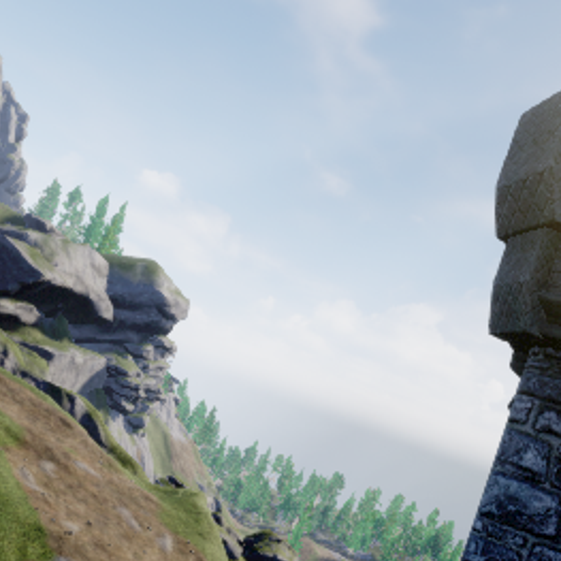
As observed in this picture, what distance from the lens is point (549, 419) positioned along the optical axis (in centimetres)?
808

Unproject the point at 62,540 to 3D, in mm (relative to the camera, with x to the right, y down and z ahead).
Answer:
(-9934, 12190, 31198)

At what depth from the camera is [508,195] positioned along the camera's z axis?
909cm

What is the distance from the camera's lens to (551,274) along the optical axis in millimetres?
8250

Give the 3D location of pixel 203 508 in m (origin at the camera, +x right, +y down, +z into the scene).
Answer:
(-4.83, 14.97, 43.16)

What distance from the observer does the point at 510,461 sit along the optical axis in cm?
817

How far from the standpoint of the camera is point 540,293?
817 cm

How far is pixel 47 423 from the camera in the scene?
4520 centimetres

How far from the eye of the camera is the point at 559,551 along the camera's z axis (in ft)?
24.5

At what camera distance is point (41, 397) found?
48645mm

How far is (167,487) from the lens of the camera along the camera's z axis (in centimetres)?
4787
